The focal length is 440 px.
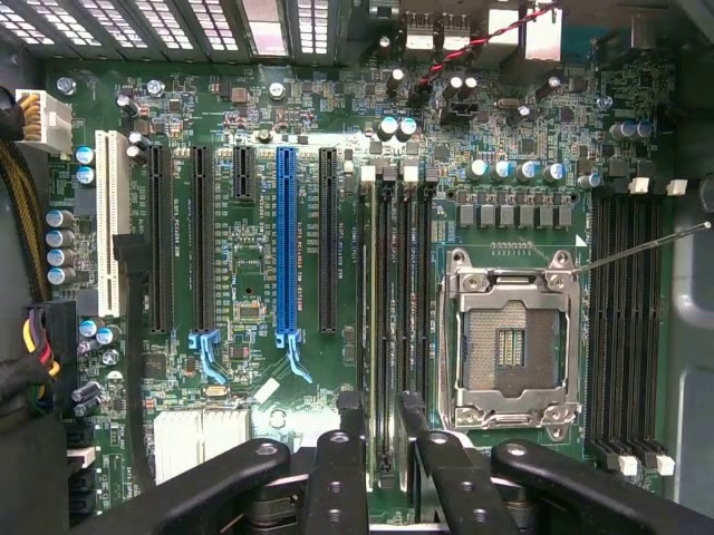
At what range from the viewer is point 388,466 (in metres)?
0.225

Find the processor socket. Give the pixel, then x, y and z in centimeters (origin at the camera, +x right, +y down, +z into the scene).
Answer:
(507, 344), at (7.9, 3.8, 23.0)

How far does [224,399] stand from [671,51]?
29.7 centimetres

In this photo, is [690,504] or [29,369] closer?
[29,369]

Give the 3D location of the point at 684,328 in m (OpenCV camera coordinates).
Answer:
(0.176, 0.030, 0.232)

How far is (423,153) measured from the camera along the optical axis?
8.83 inches

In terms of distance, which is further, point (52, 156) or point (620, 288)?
point (620, 288)

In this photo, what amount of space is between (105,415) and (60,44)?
17.6 centimetres

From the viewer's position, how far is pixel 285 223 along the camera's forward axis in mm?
213

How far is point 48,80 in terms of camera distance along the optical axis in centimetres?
21.0

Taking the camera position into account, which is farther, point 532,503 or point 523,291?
point 523,291

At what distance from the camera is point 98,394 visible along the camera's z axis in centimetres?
21.7

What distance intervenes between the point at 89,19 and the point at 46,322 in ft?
0.425

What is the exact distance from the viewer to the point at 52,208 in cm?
21.2

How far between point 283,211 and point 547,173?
5.34 inches

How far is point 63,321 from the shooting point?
0.203 metres

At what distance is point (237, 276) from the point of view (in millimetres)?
220

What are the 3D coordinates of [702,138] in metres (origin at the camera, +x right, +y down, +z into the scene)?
(0.175, -0.068, 0.220)
